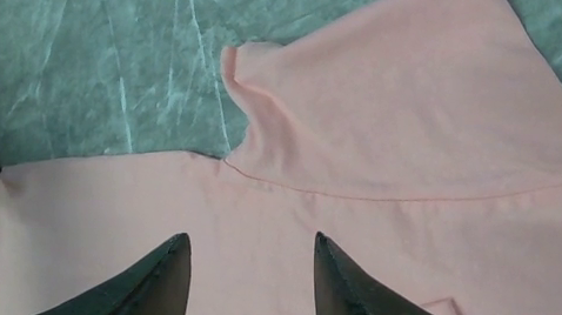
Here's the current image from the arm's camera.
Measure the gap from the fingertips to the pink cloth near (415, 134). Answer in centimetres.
15.8
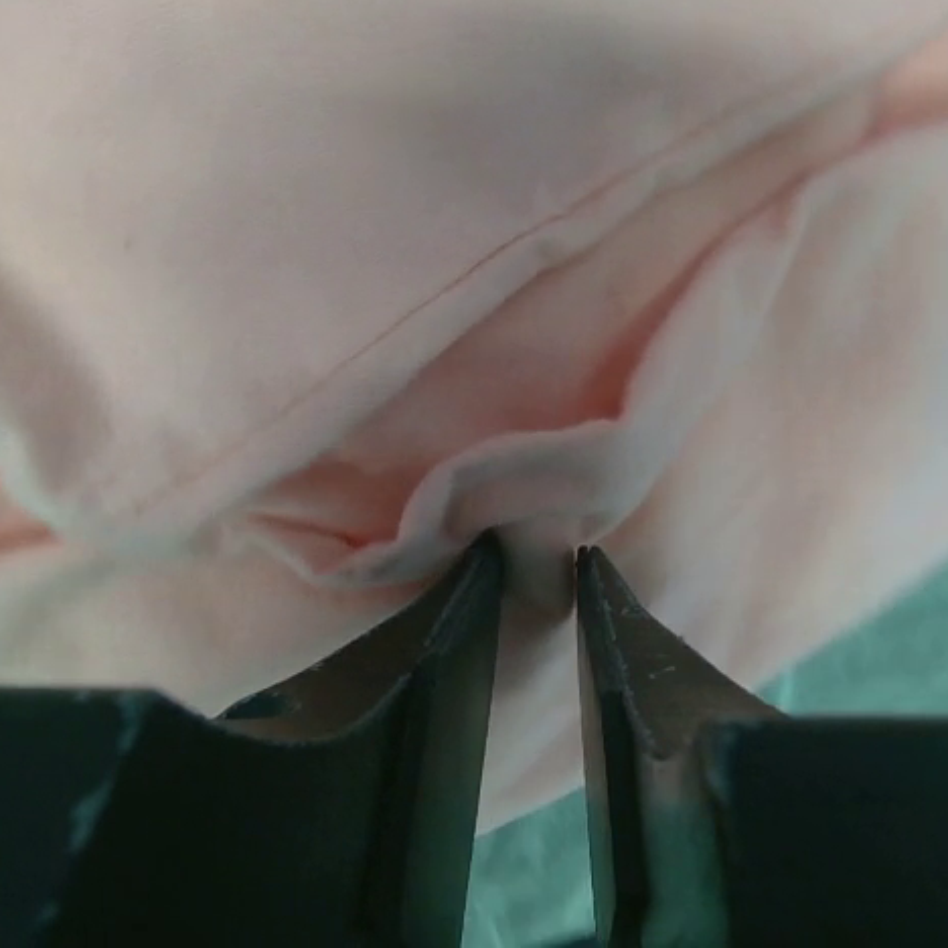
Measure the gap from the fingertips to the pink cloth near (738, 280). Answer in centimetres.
6.5
